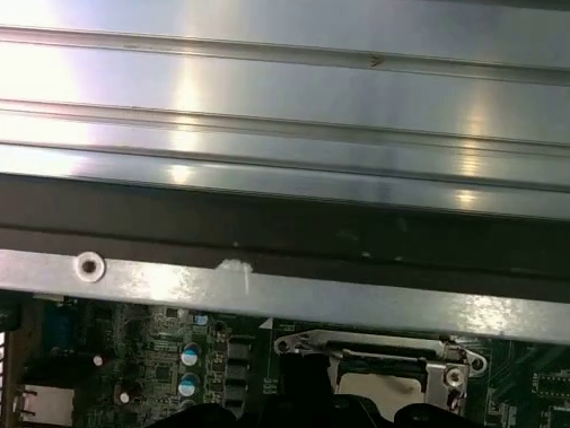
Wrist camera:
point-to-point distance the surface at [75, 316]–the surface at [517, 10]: 279 millimeters.
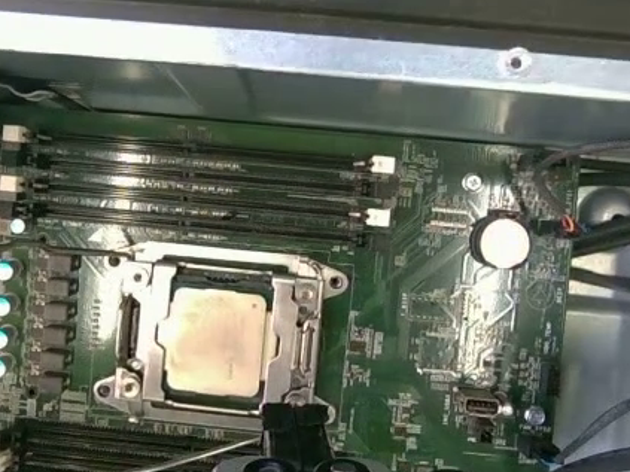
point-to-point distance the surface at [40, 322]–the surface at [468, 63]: 213 millimeters.
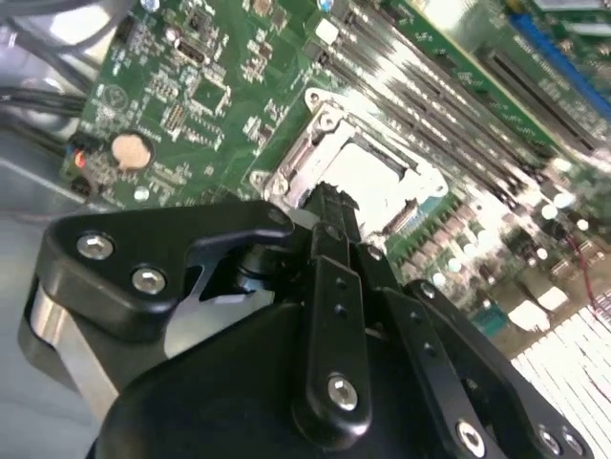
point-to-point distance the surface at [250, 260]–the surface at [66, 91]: 175 millimeters.
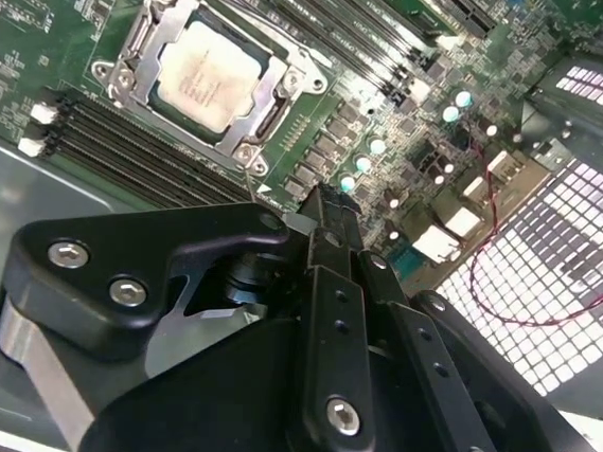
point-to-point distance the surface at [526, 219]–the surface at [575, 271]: 43 millimeters.
